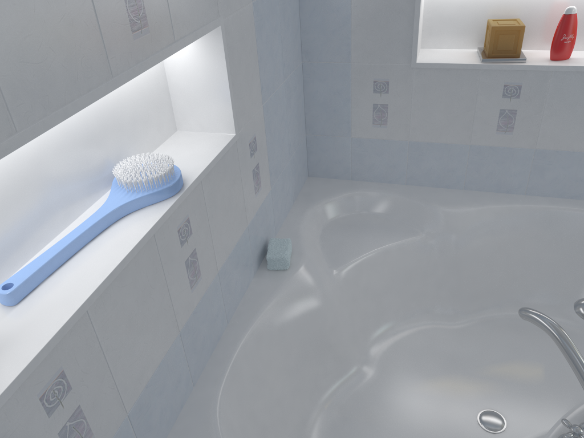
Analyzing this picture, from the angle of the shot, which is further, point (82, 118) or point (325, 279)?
point (325, 279)

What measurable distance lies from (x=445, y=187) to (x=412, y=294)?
51cm

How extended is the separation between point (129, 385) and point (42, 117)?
62 cm

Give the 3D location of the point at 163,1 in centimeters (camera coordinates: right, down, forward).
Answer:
(-28, -47, 109)

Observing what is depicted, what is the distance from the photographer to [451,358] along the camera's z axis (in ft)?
6.57

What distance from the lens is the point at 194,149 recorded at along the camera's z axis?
4.78 feet

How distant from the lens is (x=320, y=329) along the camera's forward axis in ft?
6.08

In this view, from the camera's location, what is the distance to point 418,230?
2.16 meters

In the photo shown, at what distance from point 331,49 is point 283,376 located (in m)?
1.30

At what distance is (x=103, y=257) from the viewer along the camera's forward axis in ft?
3.43

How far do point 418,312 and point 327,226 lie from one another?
1.76 feet

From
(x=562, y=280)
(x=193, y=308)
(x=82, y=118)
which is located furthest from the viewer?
(x=562, y=280)

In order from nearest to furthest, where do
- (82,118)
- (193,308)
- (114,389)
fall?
1. (114,389)
2. (82,118)
3. (193,308)

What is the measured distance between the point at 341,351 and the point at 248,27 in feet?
3.94

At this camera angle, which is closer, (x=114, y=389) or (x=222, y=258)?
(x=114, y=389)

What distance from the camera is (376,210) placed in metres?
2.29

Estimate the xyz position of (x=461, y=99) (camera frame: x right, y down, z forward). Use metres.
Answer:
(0.68, -0.48, 2.04)

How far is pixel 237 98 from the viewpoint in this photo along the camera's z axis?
153cm

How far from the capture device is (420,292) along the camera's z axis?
2170 mm

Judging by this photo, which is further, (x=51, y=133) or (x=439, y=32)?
(x=439, y=32)

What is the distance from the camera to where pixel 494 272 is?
2169mm

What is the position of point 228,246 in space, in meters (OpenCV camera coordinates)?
(-0.20, 0.09, 1.58)

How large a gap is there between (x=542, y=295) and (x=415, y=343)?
0.60 m
